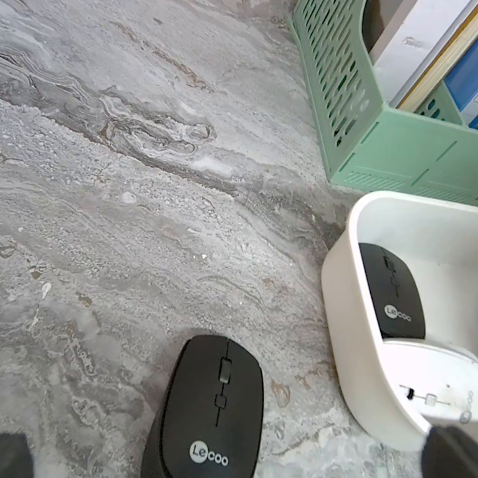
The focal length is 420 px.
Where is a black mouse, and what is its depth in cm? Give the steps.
Position in the image: (205, 433)
Endpoints: (153, 423), (258, 451)
Apparent size = √((258 − 153)² + (451 − 423)²) = 109 px
Actual size ≈ 5.6 cm
Distance = focal length × actual size ÷ apparent size = 420 × 5.6 ÷ 109 = 21.6 cm
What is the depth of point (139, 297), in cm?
27.3
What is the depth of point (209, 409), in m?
0.221
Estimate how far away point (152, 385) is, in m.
0.247
